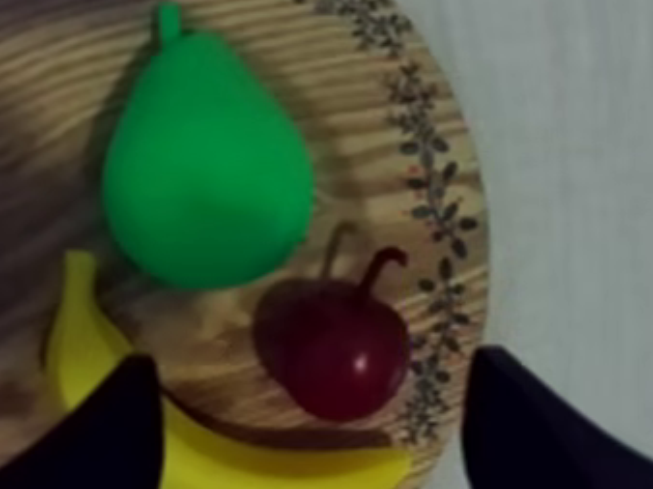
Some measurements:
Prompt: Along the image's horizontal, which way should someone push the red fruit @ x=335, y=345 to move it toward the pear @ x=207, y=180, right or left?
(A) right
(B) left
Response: B

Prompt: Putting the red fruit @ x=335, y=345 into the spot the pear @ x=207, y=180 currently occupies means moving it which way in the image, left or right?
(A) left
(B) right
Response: A

